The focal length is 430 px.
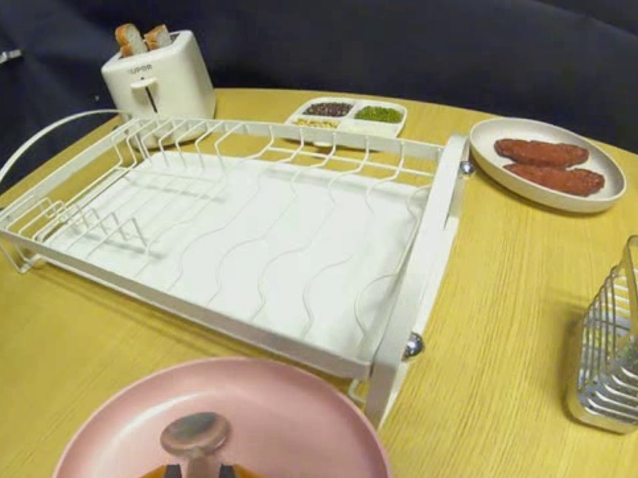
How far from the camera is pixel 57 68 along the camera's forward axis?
82.6cm

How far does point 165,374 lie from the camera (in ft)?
0.789

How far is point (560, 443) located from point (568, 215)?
0.289 metres

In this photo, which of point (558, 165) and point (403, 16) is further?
point (403, 16)

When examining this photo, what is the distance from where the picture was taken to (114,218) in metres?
0.435

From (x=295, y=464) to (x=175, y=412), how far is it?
8.4cm

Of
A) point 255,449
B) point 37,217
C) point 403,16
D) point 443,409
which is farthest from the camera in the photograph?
point 403,16

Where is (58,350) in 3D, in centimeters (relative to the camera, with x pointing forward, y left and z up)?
(30.2, 21.5, -10.4)

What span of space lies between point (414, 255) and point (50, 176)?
403 millimetres

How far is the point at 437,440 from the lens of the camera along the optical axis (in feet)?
0.766

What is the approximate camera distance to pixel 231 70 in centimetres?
82.0

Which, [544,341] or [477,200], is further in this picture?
[477,200]

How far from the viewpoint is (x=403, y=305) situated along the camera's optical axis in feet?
0.612

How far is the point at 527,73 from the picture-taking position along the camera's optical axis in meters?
0.627

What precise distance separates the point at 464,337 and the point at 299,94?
1.938ft

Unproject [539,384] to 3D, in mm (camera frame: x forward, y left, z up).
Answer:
(260, -162, -105)

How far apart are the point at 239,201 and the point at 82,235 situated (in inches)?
6.96

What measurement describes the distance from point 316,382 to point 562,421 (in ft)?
0.576

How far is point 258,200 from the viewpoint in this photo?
442 millimetres

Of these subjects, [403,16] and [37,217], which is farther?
[403,16]

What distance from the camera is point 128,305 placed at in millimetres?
342

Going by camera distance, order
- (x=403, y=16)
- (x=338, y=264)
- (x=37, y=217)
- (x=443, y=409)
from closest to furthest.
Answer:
(x=443, y=409) → (x=338, y=264) → (x=37, y=217) → (x=403, y=16)

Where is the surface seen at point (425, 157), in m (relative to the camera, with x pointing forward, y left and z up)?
(0.383, -0.100, 0.085)
